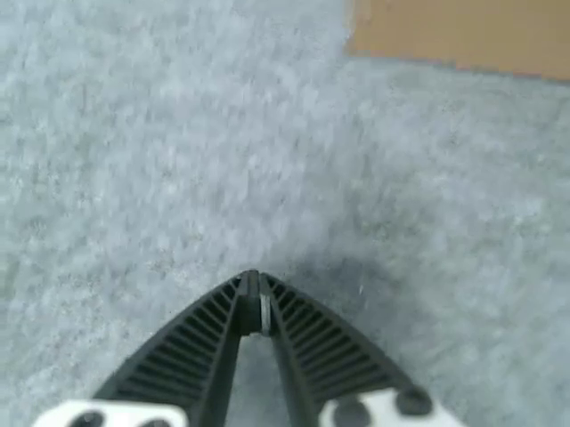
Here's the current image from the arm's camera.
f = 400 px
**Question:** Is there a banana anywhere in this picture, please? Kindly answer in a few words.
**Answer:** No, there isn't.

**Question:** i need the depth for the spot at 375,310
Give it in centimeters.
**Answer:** ~17.2 cm.

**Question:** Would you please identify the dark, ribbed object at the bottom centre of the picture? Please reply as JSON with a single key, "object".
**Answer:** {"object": "gripper"}

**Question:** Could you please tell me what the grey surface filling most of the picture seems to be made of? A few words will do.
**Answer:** Possibly concrete or stone

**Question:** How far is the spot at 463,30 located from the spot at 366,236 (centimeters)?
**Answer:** ~12.4 cm.

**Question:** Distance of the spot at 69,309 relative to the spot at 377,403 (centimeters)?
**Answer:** ~13.5 cm.

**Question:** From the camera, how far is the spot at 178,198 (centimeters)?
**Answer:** ~18.5 cm.

